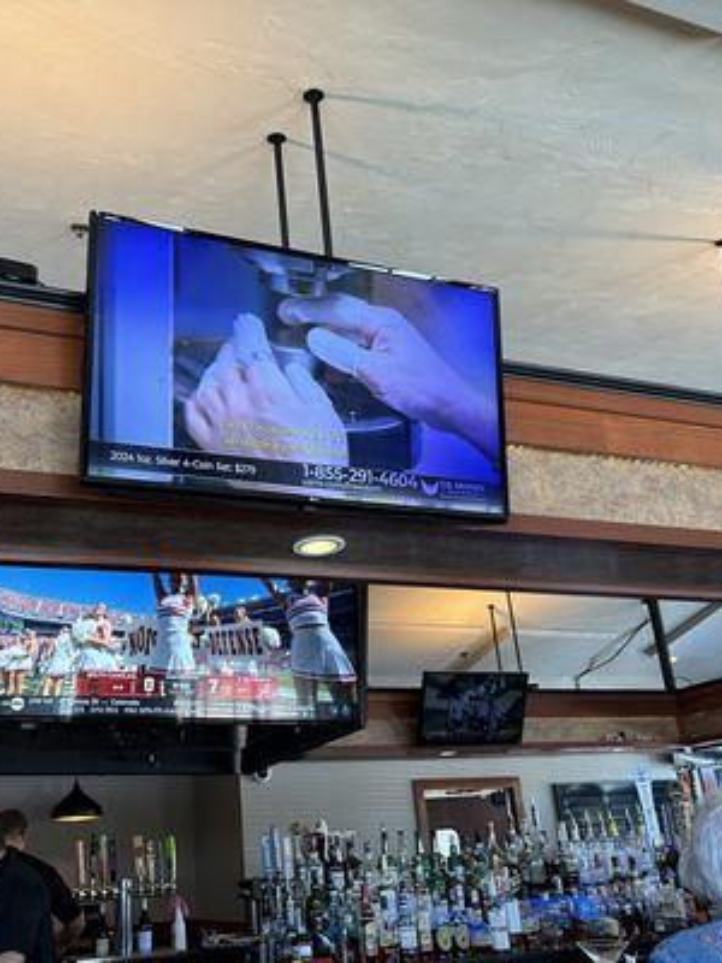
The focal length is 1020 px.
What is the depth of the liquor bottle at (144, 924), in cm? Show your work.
Endpoints: (144, 902), (144, 954)
Actual size: about 32.8 cm
Apparent size = 954 - 902 = 52 px
Depth = focal length * actual size / apparent size = 1020 * 32.8 / 52 = 643.4 cm
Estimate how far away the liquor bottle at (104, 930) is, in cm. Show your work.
Endpoints: (105, 904), (100, 956)
Actual size: about 34.3 cm
Apparent size = sqrt((105 - 100)^2 + (956 - 904)^2) = 52 px
Depth = focal length * actual size / apparent size = 1020 * 34.3 / 52 = 672.8 cm
